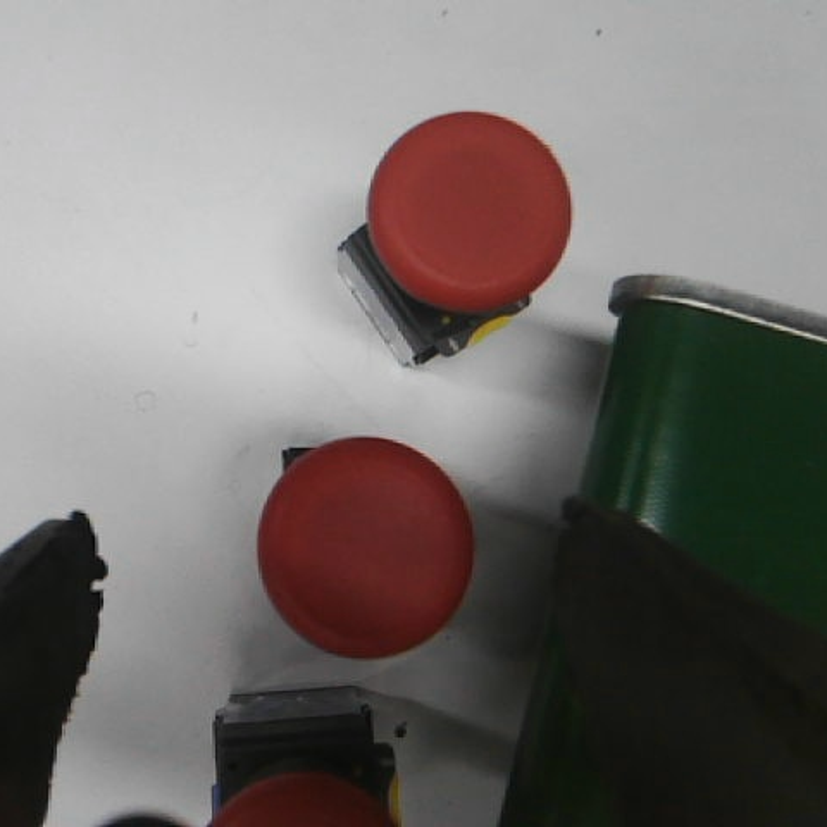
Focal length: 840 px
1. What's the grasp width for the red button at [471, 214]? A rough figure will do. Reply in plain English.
A grasp on the red button at [471, 214] requires a jaw opening of about 4 centimeters.
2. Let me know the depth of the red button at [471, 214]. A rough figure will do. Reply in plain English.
The camera sees the red button at [471, 214] at a depth of 16 centimeters.
